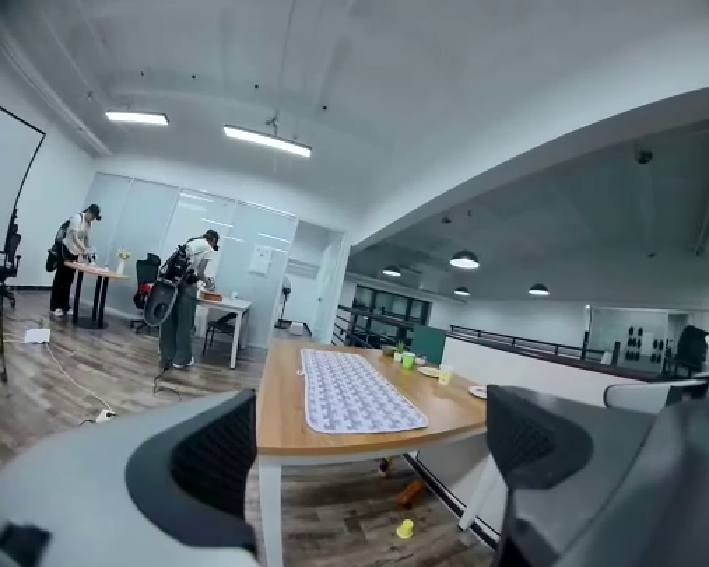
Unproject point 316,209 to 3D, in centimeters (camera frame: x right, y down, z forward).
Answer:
(-77.7, -149.7, 414.3)

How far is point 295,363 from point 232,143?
443.3 centimetres

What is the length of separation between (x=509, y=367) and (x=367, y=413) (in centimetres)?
78.1

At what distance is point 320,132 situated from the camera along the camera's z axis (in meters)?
3.227

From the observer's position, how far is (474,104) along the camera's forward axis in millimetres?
1530

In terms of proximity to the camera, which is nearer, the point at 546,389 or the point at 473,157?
the point at 546,389

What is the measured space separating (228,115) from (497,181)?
13.965 ft

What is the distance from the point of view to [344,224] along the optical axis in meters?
4.332

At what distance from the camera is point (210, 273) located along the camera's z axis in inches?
137.77

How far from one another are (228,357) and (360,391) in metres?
3.001

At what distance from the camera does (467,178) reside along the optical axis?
1531 mm

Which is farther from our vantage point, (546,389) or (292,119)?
(292,119)

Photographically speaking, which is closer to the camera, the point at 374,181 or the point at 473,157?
the point at 473,157

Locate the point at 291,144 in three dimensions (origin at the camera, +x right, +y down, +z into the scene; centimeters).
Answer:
(-90.2, -190.7, 259.7)

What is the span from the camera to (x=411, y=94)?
2.212m

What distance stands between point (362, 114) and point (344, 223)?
2097 millimetres

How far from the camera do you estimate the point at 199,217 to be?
343.2 cm

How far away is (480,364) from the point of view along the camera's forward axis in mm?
1017

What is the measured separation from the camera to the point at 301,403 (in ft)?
1.959

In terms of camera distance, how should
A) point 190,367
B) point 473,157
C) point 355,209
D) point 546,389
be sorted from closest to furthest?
point 546,389 < point 473,157 < point 190,367 < point 355,209

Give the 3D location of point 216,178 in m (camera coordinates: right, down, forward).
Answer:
(-2.668, -1.984, 3.472)

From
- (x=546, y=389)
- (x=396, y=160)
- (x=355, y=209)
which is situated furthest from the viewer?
(x=355, y=209)

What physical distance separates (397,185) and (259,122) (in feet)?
8.807
